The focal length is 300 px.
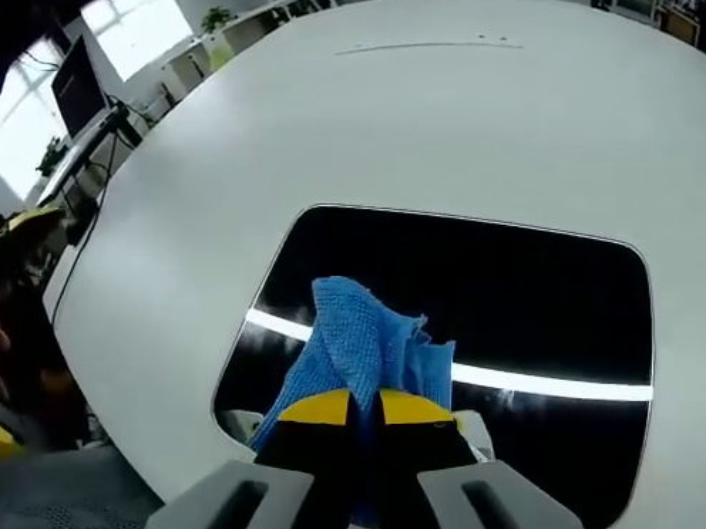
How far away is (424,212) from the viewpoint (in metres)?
0.179

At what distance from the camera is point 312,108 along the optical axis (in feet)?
1.025

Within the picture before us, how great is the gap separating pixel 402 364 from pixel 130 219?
1.322 feet

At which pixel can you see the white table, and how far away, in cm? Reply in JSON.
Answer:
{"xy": [446, 111], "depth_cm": 24.1}

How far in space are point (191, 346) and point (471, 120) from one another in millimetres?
288

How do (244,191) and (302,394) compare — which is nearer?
(302,394)

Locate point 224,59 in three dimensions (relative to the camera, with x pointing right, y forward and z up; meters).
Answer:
(-1.580, 2.803, 2.538)

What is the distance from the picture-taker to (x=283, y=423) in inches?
3.14

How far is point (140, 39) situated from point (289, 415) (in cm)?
528.2

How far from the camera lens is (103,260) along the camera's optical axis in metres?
0.301

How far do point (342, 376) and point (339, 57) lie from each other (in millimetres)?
486

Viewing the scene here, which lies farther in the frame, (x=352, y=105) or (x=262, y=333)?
(x=352, y=105)

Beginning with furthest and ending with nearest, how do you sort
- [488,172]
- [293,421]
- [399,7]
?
1. [399,7]
2. [488,172]
3. [293,421]

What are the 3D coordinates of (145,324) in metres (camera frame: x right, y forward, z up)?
(-0.177, 0.208, -0.053)

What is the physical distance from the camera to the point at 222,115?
406 millimetres

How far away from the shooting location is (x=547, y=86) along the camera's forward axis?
0.232 m

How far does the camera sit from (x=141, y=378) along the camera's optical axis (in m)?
0.180

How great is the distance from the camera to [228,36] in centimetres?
259.3
